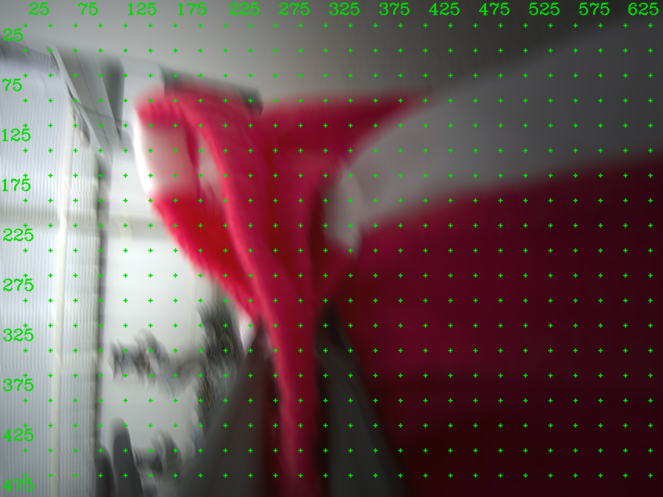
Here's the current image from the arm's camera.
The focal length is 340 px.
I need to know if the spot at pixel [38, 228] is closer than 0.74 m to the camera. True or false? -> false
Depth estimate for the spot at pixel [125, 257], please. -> 1.90 m
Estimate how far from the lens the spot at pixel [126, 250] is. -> 1.91 m
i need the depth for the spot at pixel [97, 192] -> 1.78 m
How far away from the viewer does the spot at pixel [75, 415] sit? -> 1.73 m
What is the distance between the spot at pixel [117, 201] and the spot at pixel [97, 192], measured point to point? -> 0.11 m
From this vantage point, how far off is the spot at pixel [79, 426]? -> 1.74 m
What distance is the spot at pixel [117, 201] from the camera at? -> 1.83 m
